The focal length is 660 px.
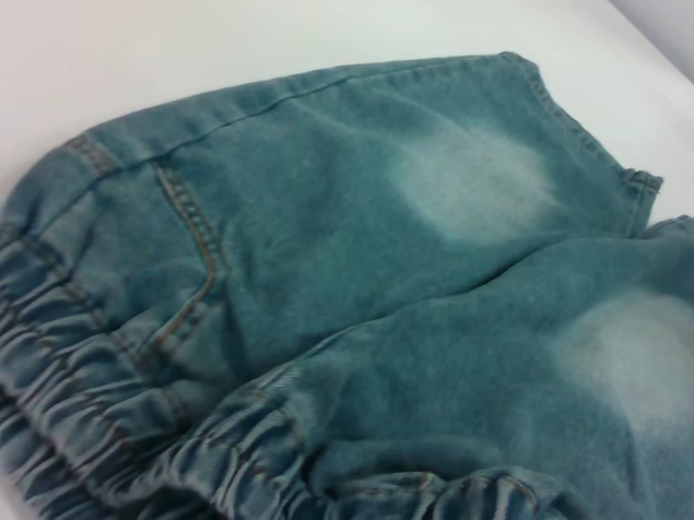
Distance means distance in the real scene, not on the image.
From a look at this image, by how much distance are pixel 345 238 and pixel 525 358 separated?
107 millimetres

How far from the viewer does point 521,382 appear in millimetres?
321

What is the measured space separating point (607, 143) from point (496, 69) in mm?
119

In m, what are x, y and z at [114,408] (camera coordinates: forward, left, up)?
(0.218, 0.076, -0.048)

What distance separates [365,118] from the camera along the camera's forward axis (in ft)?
1.324

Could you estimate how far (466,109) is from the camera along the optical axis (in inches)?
18.82

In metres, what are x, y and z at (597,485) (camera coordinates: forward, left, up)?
(0.309, -0.115, -0.104)

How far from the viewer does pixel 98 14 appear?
36.4cm

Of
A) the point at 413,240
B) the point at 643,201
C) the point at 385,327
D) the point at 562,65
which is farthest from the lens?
the point at 562,65

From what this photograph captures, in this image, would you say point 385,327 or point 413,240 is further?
point 413,240

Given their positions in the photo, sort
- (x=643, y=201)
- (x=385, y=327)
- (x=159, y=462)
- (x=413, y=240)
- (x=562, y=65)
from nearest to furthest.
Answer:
(x=159, y=462), (x=385, y=327), (x=413, y=240), (x=643, y=201), (x=562, y=65)

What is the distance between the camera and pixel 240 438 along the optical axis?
0.221 metres

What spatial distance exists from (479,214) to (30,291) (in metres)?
0.264

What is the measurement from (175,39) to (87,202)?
16.0 cm

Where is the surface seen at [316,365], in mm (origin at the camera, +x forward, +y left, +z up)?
(259, 12, -41)

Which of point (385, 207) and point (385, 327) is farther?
point (385, 207)

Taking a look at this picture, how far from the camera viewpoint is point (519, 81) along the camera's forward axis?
54.3 centimetres

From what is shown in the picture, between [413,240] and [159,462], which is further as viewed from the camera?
[413,240]

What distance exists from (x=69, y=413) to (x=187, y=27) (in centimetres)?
26.0

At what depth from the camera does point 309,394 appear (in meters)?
0.248

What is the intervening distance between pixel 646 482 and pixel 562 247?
0.129 m

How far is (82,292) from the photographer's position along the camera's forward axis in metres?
0.237

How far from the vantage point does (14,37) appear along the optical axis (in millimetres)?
325
